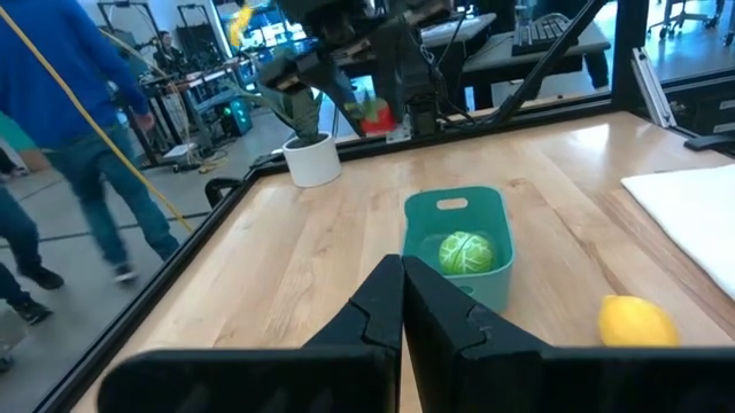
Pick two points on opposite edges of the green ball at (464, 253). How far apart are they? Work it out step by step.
Real size ≈ 4.9 cm
Edges: (439, 253), (492, 253)
Size in pixels = 492 - 439 = 53 px
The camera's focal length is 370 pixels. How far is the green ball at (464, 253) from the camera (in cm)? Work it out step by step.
Distance from the camera = focal length · real size / size in pixels = 370 · 4.9 / 53 = 34.2 cm
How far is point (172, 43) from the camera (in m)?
4.241
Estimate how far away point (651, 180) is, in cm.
44.1
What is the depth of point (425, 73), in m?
0.625
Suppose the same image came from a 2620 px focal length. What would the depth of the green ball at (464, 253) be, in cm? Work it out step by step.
Distance from the camera = focal length · real size / size in pixels = 2620 · 4.9 / 53 = 242.2 cm
